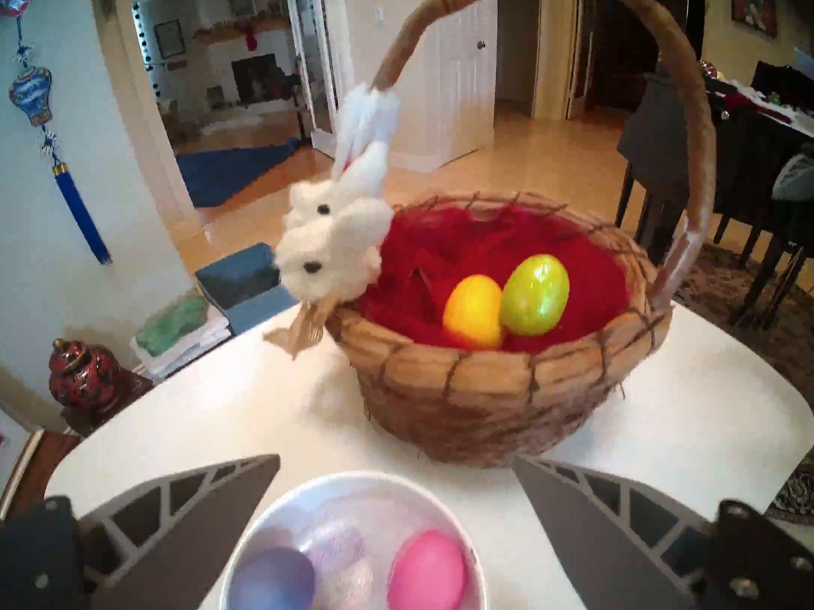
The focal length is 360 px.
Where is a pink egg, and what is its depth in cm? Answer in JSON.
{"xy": [427, 581], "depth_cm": 17.1}
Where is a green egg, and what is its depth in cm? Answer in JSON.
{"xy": [535, 294], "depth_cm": 18.6}
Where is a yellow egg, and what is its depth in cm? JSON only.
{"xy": [473, 313], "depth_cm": 20.9}
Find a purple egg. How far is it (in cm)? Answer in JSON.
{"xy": [271, 593], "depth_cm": 16.5}
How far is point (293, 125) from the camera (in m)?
4.04
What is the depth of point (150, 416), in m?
0.33
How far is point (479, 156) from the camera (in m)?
3.11
